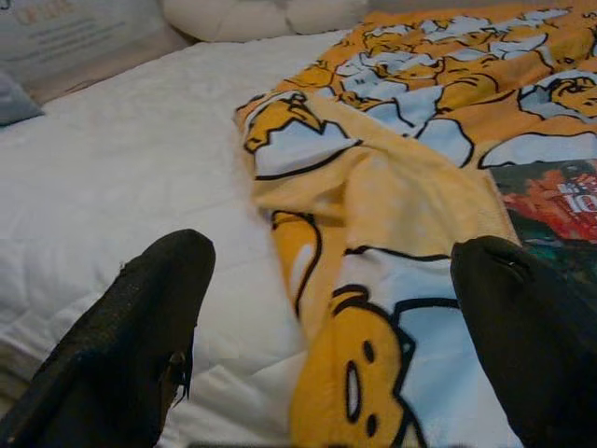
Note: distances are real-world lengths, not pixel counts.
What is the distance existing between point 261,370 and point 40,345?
1.048ft

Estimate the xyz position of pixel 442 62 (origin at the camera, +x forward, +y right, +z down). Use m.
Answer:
(0.737, 0.277, -0.323)

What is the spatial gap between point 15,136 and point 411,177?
0.91 m

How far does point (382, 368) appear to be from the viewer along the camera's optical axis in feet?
0.72

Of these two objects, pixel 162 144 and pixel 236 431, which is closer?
pixel 236 431

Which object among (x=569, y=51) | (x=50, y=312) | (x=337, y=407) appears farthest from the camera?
(x=569, y=51)

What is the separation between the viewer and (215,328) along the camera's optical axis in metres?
0.34

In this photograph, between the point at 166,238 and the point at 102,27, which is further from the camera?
the point at 102,27

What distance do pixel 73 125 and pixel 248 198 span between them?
61.1 centimetres

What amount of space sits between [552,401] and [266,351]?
27.0cm

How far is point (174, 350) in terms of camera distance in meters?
0.08

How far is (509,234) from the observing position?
1.053 ft

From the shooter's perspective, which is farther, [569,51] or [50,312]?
[569,51]

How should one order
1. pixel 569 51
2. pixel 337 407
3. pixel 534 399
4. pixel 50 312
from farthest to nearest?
pixel 569 51
pixel 50 312
pixel 337 407
pixel 534 399

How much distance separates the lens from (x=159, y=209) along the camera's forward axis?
0.49 metres

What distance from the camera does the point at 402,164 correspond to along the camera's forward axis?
382 millimetres

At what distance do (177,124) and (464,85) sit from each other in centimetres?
51.3

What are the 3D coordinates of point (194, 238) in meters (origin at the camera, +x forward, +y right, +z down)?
(0.096, -0.027, 0.003)

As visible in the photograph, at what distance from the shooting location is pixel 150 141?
68.7 centimetres

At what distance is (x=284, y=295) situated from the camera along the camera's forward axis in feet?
1.10

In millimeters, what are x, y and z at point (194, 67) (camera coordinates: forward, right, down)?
(1088, -310, -460)

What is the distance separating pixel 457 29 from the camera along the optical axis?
937mm

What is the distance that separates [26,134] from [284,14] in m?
0.85
